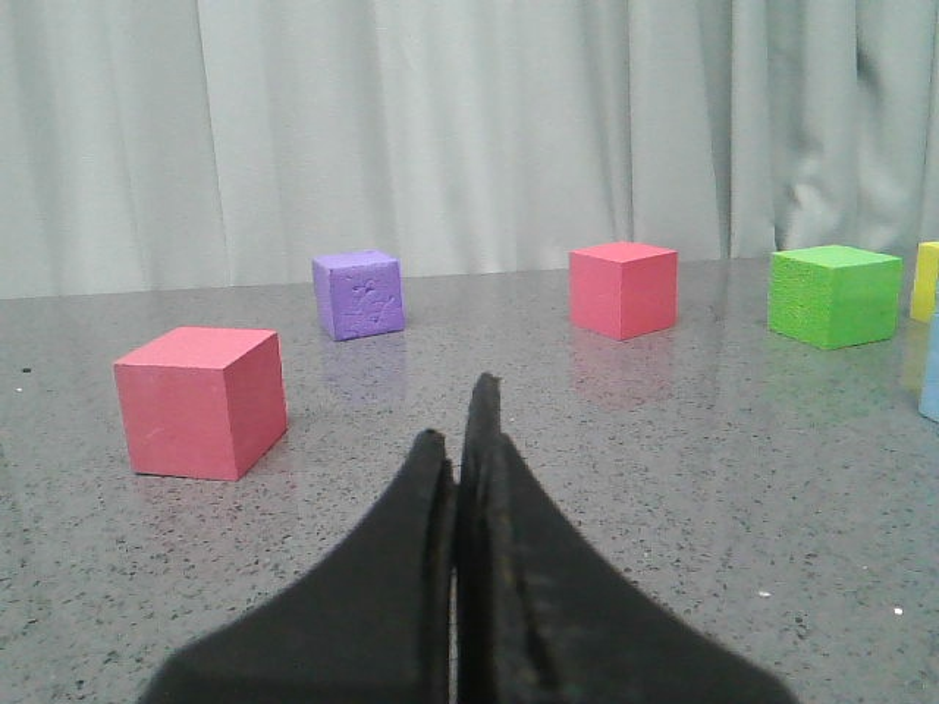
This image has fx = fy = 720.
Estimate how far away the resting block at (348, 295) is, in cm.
60.0
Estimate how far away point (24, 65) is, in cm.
72.4
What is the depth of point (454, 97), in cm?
74.5
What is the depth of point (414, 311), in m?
0.656
